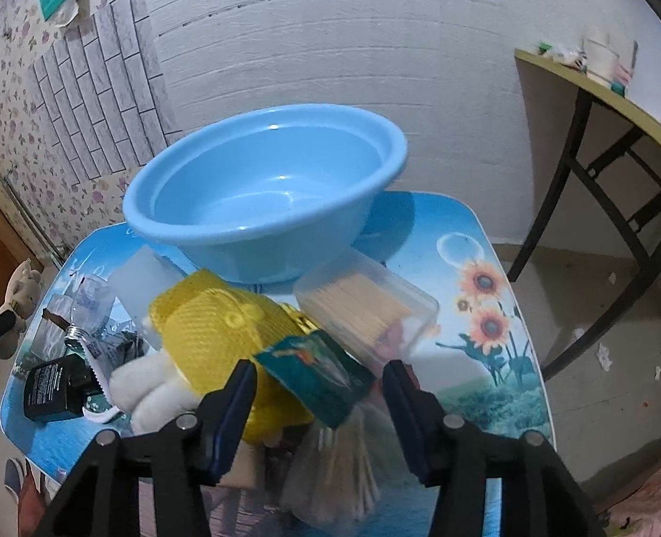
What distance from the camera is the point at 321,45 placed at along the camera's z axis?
521 mm

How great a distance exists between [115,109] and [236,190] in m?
0.725

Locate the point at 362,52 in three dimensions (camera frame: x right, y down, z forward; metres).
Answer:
(0.078, -0.501, 0.527)

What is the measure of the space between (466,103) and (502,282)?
1.927 ft

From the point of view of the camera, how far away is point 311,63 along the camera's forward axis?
0.559m

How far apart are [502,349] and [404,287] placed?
9.4 cm

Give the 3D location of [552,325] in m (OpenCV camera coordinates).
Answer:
(0.767, 0.178, 0.766)

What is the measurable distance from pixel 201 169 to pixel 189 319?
23.1 cm

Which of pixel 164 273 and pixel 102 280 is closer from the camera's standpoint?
pixel 164 273

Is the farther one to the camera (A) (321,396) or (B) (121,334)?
(B) (121,334)

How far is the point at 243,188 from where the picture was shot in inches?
13.47

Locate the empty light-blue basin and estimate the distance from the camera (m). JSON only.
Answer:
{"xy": [267, 193], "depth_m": 0.343}

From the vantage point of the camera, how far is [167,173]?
0.263 metres

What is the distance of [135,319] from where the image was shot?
0.192 meters

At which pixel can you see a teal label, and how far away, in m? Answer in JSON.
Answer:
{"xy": [323, 376], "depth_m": 0.130}

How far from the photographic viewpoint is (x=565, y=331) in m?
0.740

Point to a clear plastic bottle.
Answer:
(87, 306)

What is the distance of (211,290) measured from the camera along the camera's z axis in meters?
0.159

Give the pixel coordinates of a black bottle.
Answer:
[53,388]

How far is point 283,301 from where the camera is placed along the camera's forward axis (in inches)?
9.17

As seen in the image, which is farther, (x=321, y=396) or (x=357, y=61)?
(x=357, y=61)

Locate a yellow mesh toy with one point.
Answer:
(225, 329)
